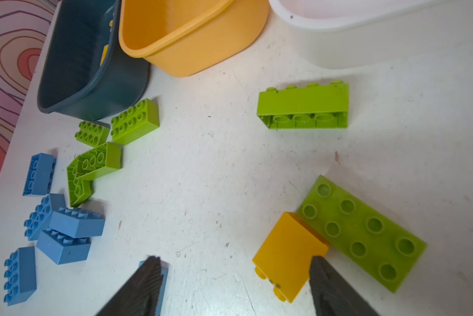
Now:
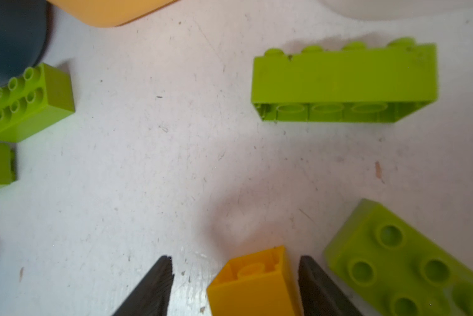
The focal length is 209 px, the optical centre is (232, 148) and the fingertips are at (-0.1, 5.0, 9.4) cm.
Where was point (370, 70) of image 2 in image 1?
[317, 97]
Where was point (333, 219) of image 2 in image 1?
[307, 188]
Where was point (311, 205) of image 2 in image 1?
[295, 178]
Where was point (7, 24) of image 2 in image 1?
[131, 77]
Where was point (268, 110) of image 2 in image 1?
[271, 122]
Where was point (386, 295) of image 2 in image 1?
[323, 222]
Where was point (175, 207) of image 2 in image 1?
[215, 182]
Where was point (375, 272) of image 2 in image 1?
[316, 210]
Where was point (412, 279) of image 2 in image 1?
[335, 212]
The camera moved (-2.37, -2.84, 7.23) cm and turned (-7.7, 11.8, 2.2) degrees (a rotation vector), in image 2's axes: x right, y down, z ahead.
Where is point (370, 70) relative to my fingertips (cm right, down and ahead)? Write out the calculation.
Match in image 1: (317, 97)
Lens distortion: small
Corrected for the turn = (317, 97) rotated by (7.7, -11.8, -2.2) degrees = (270, 68)
Shift in x = 270 - 370 = -100 px
Pixels from centre = 270 - 232 = 38 px
Depth = (focal length * move right - pixels from centre * move ahead) / shift = (209 * (-2.37) - 38 * 7.23) / (-100) = (-495.33 - 274.74) / (-100) = -770.07 / (-100) = 7.7 cm
Right of the camera ~ 5.1 cm
Down from the camera ~ -2.7 cm
Offset = (right, down, depth) - fingertips = (5.1, -2.7, 7.7) - (-0.1, 5.0, 9.4) = (5.2, -7.7, -1.7) cm
If I closed now, would that point be between the fingertips? no
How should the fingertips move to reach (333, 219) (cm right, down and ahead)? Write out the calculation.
Match in image 1: (307, 188)
Lens distortion: small
Corrected for the turn = (307, 188) rotated by (7.7, -11.8, -2.2) degrees = (261, 156)
Shift in x = 261 - 333 = -72 px
Pixels from centre = 261 - 232 = 29 px
Depth = (focal length * move right - pixels from centre * move ahead) / shift = (209 * (-2.37) - 29 * 7.23) / (-72) = (-495.33 - 209.67) / (-72) = -705 / (-72) = 9.8 cm
Right of the camera ~ 4.7 cm
Down from the camera ~ 3.1 cm
Offset = (right, down, depth) - fingertips = (4.7, 3.1, 9.8) - (-0.1, 5.0, 9.4) = (4.8, -1.9, 0.4) cm
If I closed now, would that point be between the fingertips? maybe
